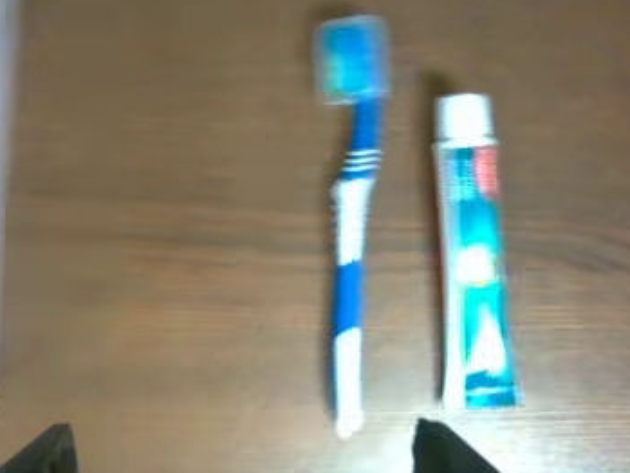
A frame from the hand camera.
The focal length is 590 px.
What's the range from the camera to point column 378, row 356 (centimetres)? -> Looks like 28.4 centimetres.
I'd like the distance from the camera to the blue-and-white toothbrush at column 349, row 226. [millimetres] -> Approximately 267 millimetres.
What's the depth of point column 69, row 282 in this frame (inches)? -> About 10.0 inches from the camera.
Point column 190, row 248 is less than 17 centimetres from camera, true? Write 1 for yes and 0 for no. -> 0
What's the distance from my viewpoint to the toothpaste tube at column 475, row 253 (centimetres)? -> Maybe 27.1 centimetres.
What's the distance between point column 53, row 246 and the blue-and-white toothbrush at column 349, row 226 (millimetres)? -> Straight line: 134 millimetres.
